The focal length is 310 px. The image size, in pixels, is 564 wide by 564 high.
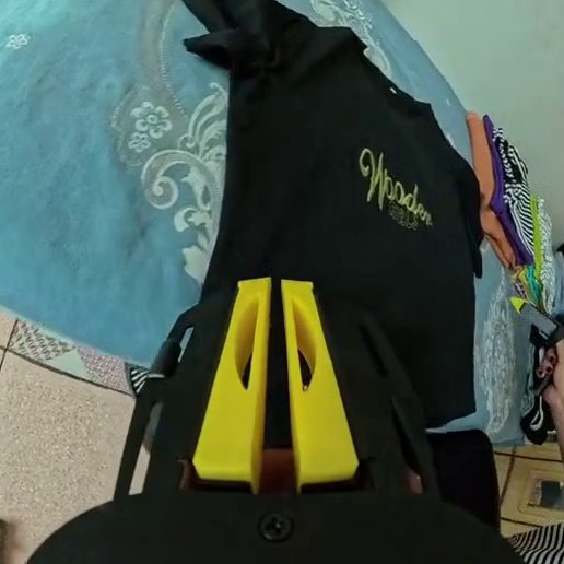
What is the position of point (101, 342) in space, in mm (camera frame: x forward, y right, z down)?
(225, -150, 49)

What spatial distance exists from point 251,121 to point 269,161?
0.050 m

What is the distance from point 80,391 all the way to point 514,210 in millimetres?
1246

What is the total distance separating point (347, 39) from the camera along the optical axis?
0.446 metres

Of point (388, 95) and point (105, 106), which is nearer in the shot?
point (105, 106)

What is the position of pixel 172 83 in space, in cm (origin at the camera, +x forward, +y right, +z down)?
(27.6, -11.5, -21.2)

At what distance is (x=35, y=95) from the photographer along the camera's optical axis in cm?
19.0

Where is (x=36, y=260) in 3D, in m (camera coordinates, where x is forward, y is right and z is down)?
(0.191, -0.189, -0.018)

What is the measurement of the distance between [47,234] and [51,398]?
640 mm

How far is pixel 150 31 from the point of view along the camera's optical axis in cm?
26.4

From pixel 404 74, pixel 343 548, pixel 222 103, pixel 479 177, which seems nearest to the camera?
pixel 343 548

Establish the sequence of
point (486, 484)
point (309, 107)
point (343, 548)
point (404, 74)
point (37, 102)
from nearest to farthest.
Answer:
point (343, 548) → point (37, 102) → point (309, 107) → point (486, 484) → point (404, 74)

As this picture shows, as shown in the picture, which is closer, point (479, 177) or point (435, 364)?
point (435, 364)

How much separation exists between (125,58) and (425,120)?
61.4 centimetres

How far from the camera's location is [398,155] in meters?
0.519

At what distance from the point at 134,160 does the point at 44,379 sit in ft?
2.185

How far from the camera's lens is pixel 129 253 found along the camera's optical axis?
235 mm

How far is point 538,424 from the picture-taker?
0.833m

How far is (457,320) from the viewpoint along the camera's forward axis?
1.850 ft

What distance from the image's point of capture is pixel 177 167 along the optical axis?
271mm

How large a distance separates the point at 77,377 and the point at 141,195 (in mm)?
639

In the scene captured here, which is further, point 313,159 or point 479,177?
point 479,177

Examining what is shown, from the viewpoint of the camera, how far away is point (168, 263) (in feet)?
0.836
